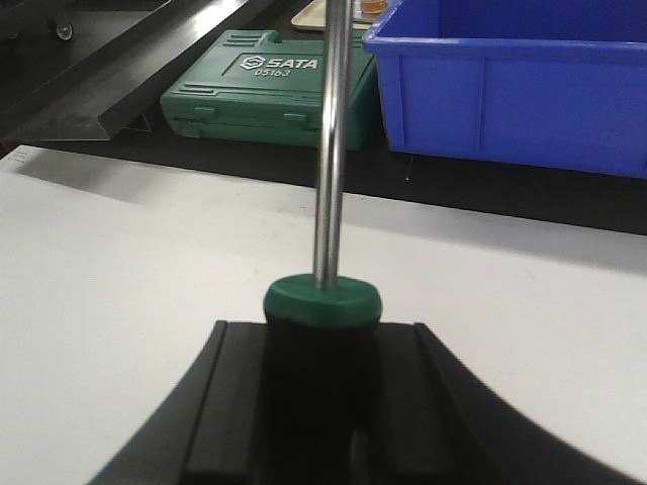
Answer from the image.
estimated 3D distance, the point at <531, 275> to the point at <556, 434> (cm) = 18.4
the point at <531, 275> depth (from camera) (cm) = 57.5
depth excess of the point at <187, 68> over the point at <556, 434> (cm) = 44.7
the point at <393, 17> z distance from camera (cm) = 64.9
